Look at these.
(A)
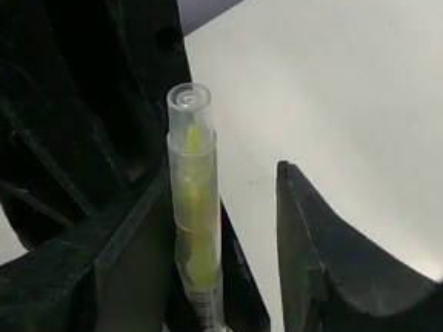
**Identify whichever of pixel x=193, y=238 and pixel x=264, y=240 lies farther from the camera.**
pixel x=264, y=240

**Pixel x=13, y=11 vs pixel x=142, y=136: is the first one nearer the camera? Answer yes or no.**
yes

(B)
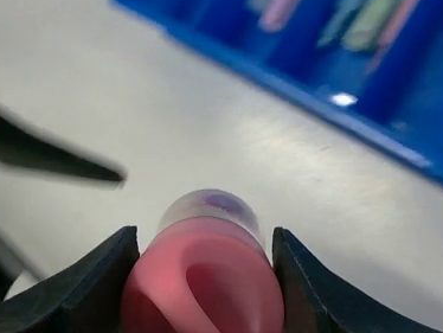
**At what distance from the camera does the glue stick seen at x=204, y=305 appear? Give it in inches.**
~4.2 inches

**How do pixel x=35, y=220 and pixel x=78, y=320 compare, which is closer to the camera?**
pixel x=78, y=320

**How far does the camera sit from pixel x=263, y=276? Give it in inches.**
~4.4 inches

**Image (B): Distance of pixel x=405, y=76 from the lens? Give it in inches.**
~14.7 inches

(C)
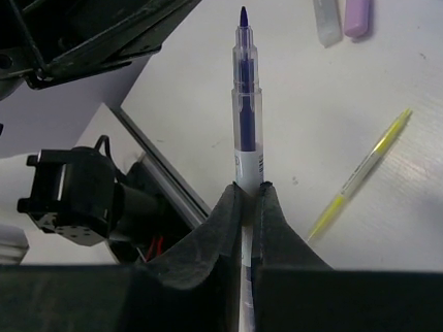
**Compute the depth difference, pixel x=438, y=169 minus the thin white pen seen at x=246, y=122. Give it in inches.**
~6.2 inches

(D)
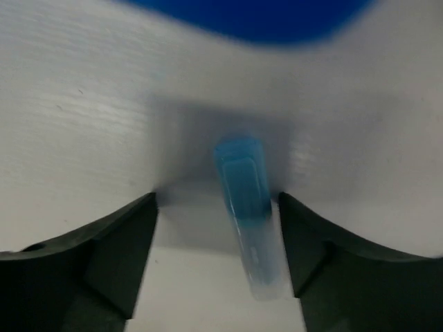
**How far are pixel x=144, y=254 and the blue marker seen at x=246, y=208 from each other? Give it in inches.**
~2.0 inches

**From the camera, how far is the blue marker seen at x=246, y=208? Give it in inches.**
~5.1 inches

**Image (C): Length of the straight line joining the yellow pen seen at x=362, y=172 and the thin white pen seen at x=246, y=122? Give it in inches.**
~9.0 inches

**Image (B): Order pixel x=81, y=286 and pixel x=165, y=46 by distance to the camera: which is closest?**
pixel x=81, y=286

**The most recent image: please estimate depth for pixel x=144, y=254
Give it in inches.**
~4.9 inches

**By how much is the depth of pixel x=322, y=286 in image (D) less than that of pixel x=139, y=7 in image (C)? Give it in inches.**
2.3 inches

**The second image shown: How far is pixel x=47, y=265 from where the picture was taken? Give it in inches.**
~21.1 inches

